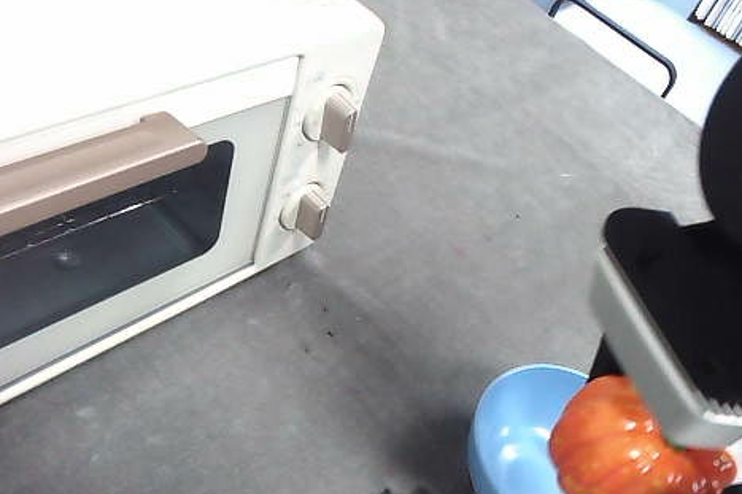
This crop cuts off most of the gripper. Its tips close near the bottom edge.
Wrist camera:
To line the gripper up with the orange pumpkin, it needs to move 9 cm to the right.
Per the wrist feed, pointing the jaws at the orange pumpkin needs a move down.
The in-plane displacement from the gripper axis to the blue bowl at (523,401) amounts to 8 cm to the right and 15 cm down.
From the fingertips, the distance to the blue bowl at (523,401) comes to 38 cm.
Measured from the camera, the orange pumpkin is 27 cm away.
